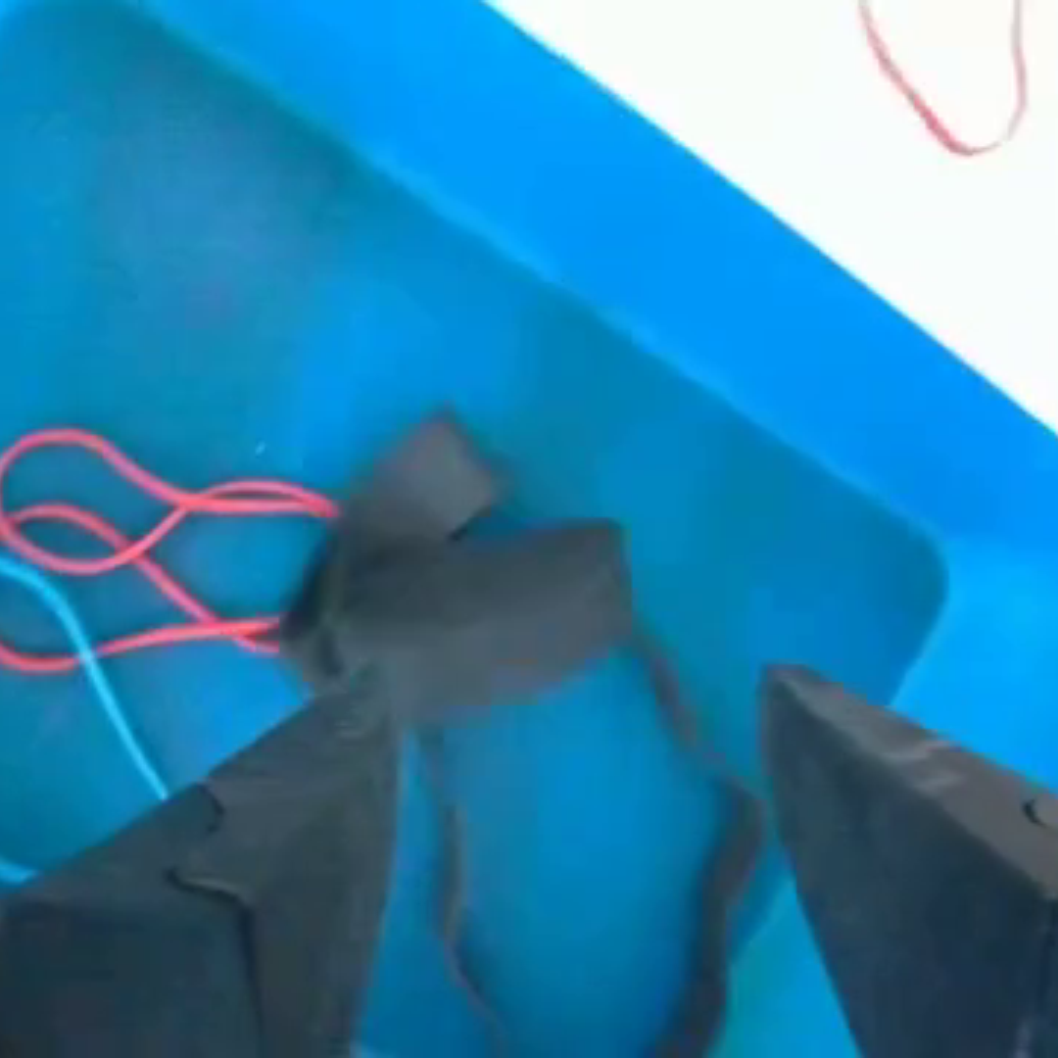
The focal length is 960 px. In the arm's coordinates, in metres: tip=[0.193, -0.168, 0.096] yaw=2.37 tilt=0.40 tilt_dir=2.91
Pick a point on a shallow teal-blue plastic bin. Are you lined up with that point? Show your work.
Shallow teal-blue plastic bin: at (218, 230)
Going straight down, the gripper lands at: (429, 590)
Offset right in the image ≈ -0.033 m
Offset up in the image ≈ 0.066 m
Image right, in the arm's axes = (cos(yaw), sin(yaw)) = (cos(2.37), sin(2.37)) = (-0.717, 0.697)
Image up, in the arm's axes = (-sin(yaw), cos(yaw)) = (-0.697, -0.717)
Move = offset right × image right + offset up × image up = -0.033 × (-0.717, 0.697) + 0.066 × (-0.697, -0.717) = (-0.022, -0.070) m
New position = tip + move = (0.193, -0.168) + (-0.022, -0.070) = (0.171, -0.238) m
Length of the move = √((-0.022)² + (-0.070)²) = 0.073 m
Lined up (within 0.02 m)? 0.073 ≥ 0.02, so no
